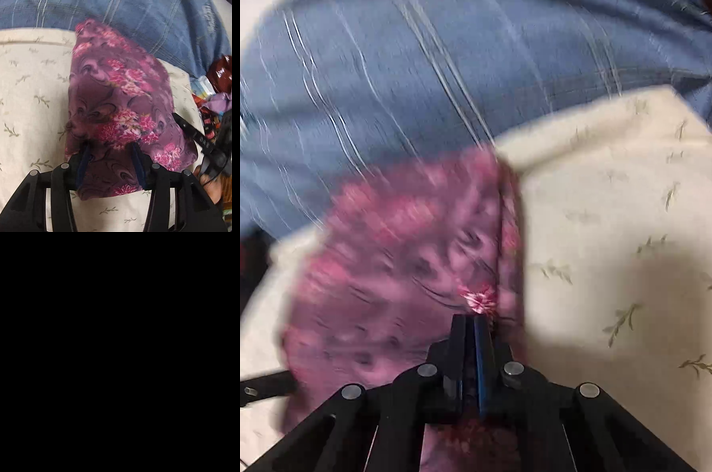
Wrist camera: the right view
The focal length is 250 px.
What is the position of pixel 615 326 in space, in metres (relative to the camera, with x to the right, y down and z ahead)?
(0.068, 0.042, 0.098)

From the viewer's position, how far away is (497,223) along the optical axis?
15.7 cm

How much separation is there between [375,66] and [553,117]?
19.5 centimetres

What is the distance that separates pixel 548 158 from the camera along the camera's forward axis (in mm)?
213

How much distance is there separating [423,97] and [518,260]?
19.1 centimetres

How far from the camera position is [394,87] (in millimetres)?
218

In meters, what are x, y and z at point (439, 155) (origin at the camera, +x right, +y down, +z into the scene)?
(-0.039, -0.089, 0.259)

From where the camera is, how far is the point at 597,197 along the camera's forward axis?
15.9 cm

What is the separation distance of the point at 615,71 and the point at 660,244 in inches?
7.23

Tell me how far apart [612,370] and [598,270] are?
0.183ft

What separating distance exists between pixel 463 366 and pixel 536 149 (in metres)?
0.196

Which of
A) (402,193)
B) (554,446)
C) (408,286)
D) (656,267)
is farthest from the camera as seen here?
(402,193)

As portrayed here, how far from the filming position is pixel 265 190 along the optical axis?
31.8 centimetres

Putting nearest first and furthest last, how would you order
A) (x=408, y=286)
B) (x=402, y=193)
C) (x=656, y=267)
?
(x=656, y=267), (x=408, y=286), (x=402, y=193)

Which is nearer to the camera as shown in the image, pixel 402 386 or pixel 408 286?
pixel 402 386

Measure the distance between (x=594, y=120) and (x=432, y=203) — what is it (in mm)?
164

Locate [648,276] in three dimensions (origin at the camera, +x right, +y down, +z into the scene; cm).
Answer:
(9.1, 1.9, 10.5)

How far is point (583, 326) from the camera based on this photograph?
10.7 cm

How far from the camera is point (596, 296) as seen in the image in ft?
0.375

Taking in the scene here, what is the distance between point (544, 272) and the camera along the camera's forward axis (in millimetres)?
139

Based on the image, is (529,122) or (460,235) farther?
(529,122)

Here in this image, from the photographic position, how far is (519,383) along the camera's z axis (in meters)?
0.067
